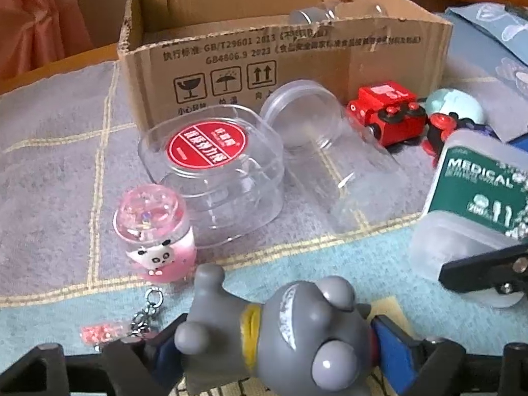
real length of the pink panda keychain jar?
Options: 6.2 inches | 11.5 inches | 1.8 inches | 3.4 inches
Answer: 1.8 inches
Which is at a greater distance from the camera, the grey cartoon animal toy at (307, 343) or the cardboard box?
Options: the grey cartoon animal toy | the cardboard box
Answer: the cardboard box
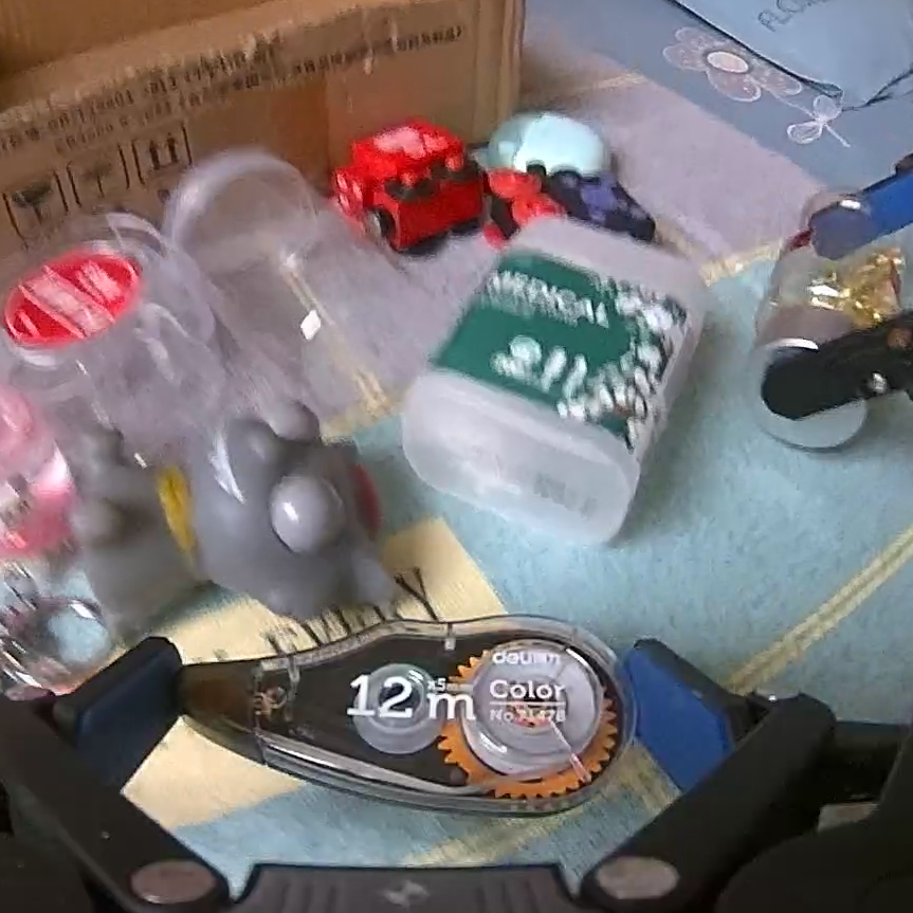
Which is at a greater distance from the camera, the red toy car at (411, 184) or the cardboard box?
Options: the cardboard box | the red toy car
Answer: the red toy car
